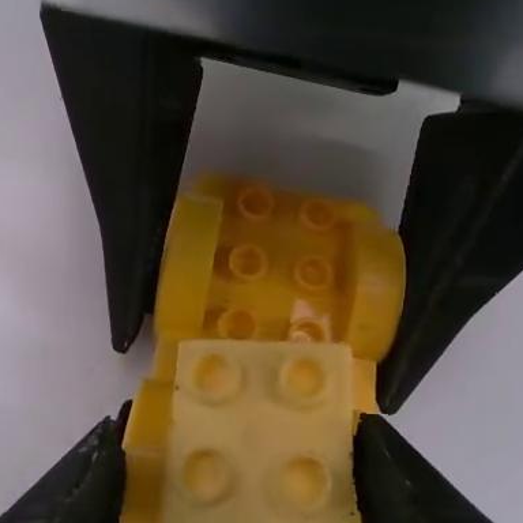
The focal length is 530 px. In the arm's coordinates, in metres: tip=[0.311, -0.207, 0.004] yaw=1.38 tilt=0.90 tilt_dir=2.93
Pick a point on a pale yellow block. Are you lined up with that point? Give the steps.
Pale yellow block: at (258, 470)
Going straight down, the gripper lands at: (228, 448)
Error right in the image: about 0.005 m
Error up in the image: about -0.003 m
Image right, in the arm's axes = (cos(yaw), sin(yaw)) = (cos(1.38), sin(1.38)) = (0.190, 0.982)
Image up, in the arm's axes = (-sin(yaw), cos(yaw)) = (-0.982, 0.190)
Move = error right * image right + error up * image up = 0.005 * (0.190, 0.982) + (-0.003) * (-0.982, 0.190) = (0.004, 0.004) m
New position = tip + move = (0.311, -0.207) + (0.004, 0.004) = (0.315, -0.203) m
Distance to move = sqrt(0.004^2 + 0.004^2) = 0.006 m
Lined up (within 0.02 m)? 0.006 < 0.02, so yes
